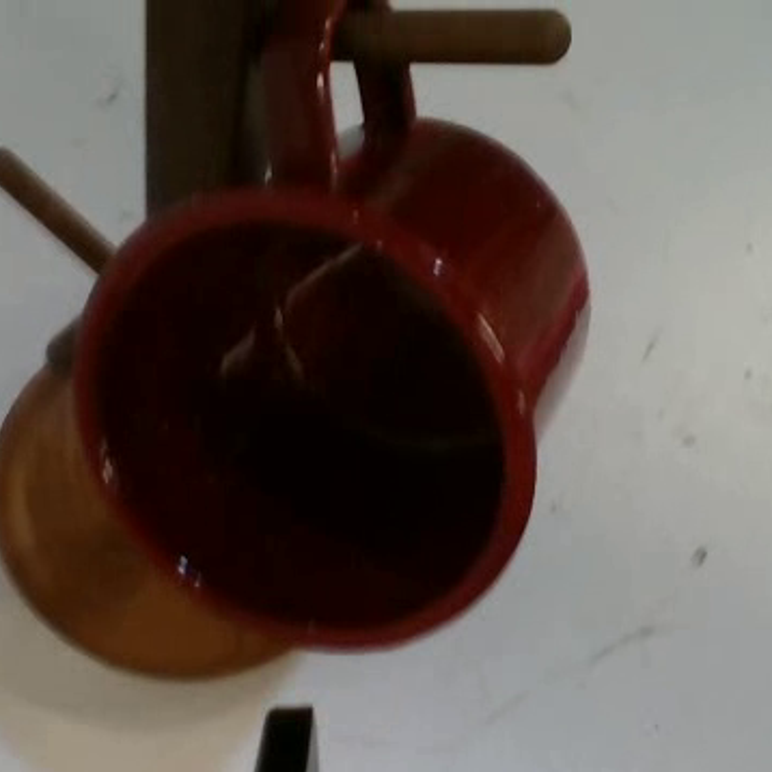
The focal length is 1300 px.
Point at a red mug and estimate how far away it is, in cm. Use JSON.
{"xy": [324, 350], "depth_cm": 34.4}
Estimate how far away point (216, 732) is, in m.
0.487
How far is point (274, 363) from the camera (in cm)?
34.3
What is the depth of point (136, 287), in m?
0.263
